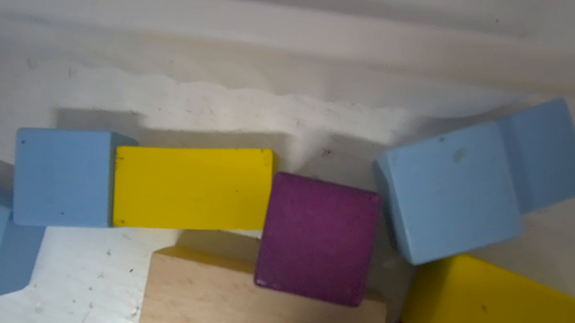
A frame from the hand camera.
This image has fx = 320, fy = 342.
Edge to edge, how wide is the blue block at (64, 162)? 3.1 centimetres.
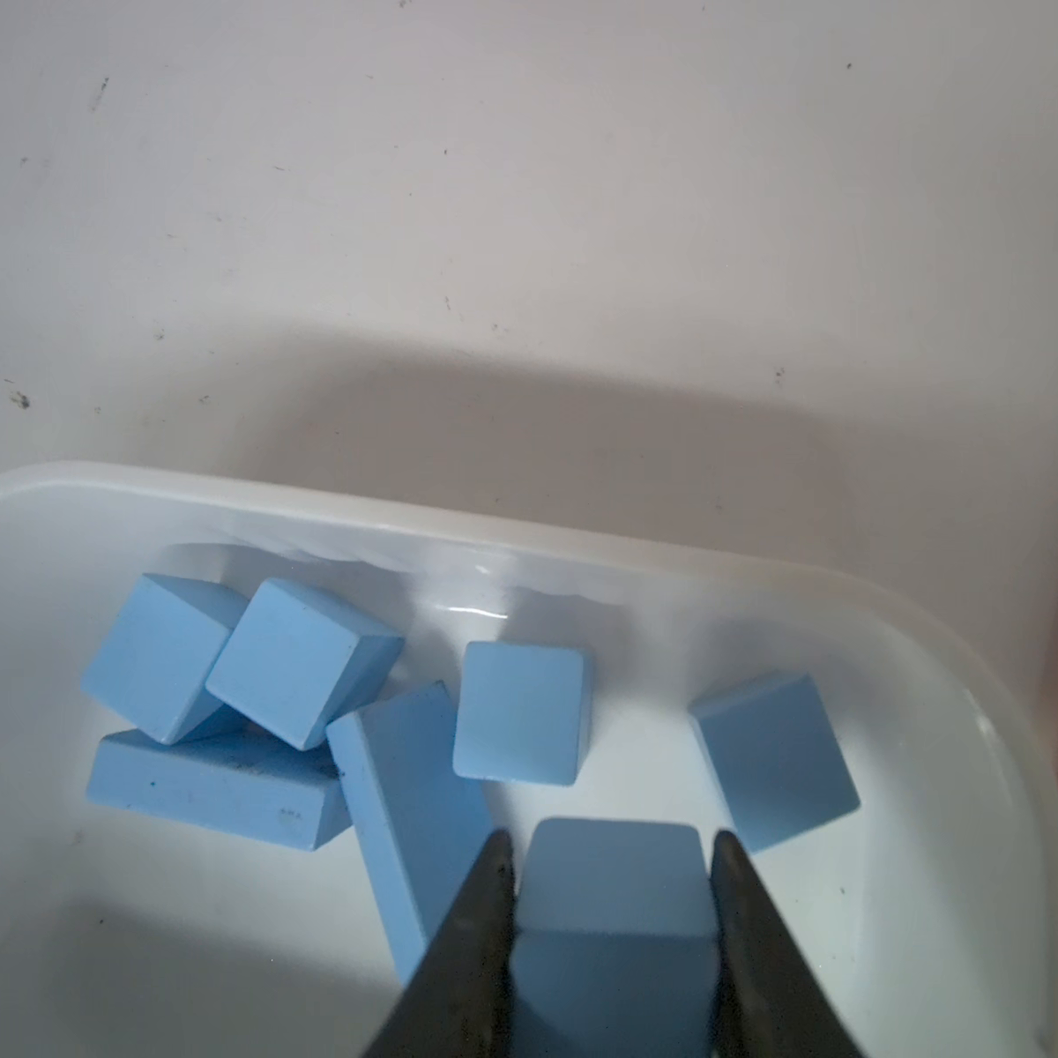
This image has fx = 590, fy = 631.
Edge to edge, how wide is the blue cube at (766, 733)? 2.9 centimetres.
